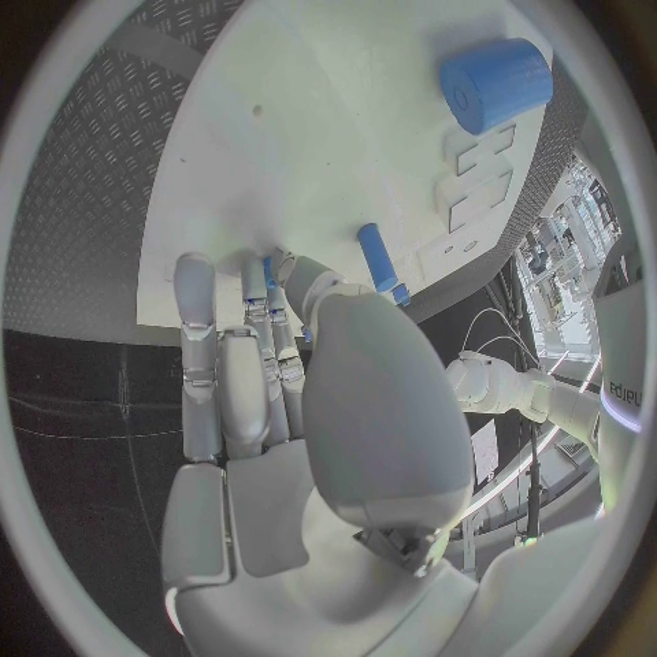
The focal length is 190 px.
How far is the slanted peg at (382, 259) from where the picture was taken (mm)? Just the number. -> 121
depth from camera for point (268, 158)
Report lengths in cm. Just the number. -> 7.8
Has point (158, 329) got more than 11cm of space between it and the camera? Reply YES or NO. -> YES.
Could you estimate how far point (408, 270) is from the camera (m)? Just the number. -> 0.232
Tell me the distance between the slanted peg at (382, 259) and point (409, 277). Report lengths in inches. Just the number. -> 6.4
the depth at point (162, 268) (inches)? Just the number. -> 4.3
